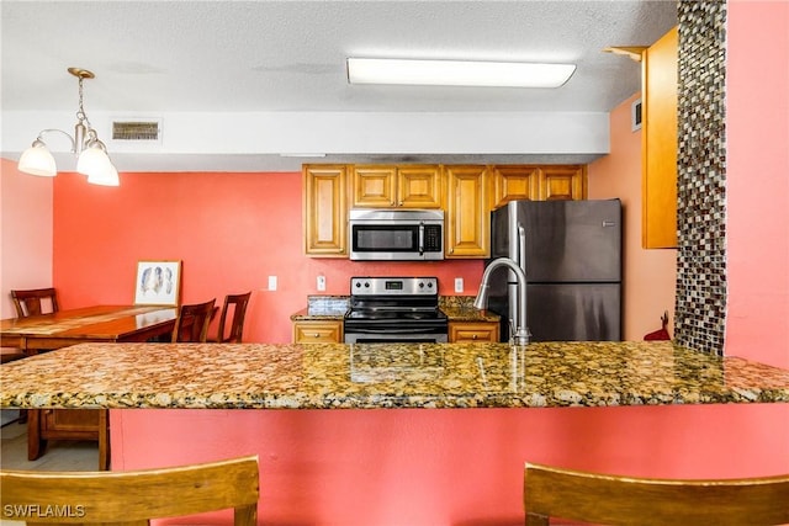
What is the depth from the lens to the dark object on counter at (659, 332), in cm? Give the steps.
Edge pixels: (664, 311), (664, 340)
Real size across the line of sight ≈ 15.6 cm
Apparent size = 340 − 311 = 29 px
Focal length ≈ 430 px
Distance = focal length × real size ÷ apparent size = 430 × 15.6 ÷ 29 = 231.3 cm
